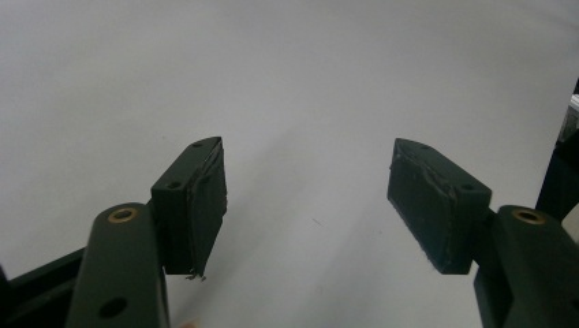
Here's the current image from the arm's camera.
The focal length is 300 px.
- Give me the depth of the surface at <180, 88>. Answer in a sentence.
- From the lens, the surface at <180, 88> is about 16.1 cm away.
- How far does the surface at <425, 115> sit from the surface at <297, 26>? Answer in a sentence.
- A straight line from the surface at <297, 26> to the surface at <425, 115> would be 10.6 cm long.
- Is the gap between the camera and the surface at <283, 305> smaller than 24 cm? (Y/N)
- Y
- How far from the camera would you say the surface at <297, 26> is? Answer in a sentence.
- The depth of the surface at <297, 26> is 20.2 cm.
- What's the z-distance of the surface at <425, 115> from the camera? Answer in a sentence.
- The z-distance from the camera to the surface at <425, 115> is 19.9 cm.
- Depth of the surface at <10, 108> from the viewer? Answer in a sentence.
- In camera coordinates, the surface at <10, 108> has a depth of 13.5 cm.
